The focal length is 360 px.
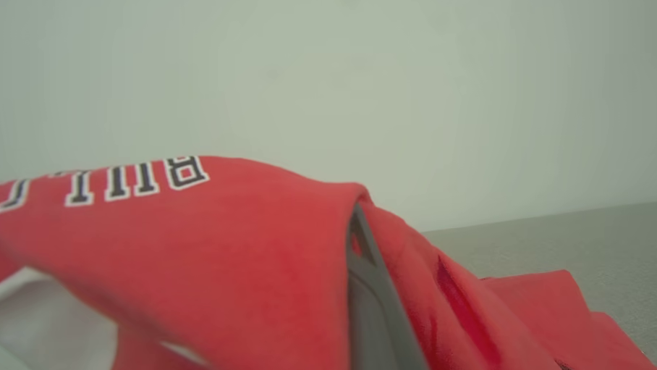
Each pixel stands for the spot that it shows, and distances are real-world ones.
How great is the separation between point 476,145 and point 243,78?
39.4cm

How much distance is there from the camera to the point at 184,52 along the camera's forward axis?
545mm

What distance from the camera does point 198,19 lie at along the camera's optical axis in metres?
0.530

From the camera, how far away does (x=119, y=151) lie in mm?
594

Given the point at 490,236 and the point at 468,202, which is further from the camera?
the point at 468,202

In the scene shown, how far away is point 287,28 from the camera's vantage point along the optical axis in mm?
537

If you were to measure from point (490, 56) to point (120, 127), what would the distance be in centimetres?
59.0

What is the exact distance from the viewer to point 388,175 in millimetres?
616

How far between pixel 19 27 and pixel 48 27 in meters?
0.040

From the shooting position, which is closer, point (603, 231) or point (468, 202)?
point (603, 231)

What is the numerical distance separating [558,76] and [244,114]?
51.1 centimetres

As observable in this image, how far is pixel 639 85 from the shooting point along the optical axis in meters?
0.565

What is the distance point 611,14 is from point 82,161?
2.856ft

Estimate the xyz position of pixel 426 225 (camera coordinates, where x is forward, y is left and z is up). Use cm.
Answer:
(64.0, -18.0, -7.3)

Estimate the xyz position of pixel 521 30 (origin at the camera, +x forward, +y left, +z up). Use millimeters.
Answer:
(540, -298, 239)

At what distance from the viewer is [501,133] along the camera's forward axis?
23.33 inches

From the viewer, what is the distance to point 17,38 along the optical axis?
53.0 centimetres

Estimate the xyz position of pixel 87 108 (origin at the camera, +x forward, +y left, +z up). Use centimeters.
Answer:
(57.0, 36.7, 11.7)

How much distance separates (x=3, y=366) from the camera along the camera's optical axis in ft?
2.364

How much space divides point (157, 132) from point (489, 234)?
0.550 meters
